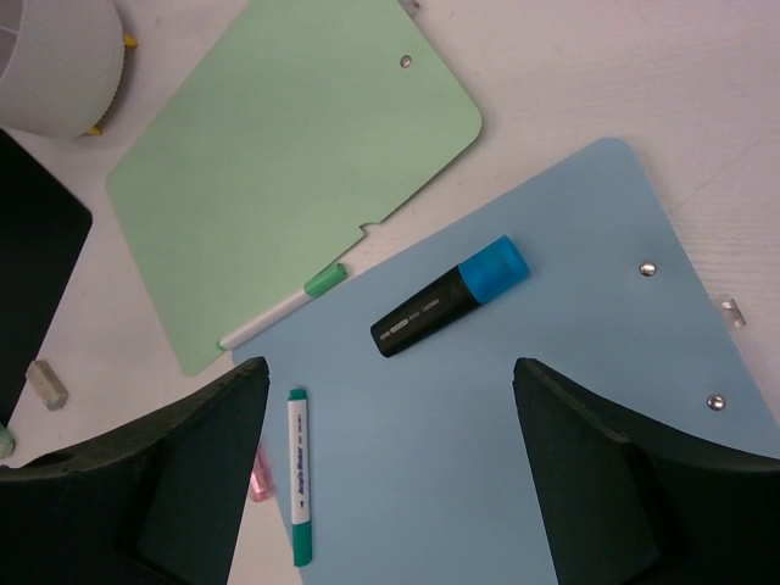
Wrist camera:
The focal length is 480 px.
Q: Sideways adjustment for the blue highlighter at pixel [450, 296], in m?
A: 0.034 m right.
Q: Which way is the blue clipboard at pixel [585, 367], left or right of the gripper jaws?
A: Right.
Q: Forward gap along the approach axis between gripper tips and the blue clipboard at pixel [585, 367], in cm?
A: Around 6.2 cm.
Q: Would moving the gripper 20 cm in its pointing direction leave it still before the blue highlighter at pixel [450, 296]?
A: Nope.
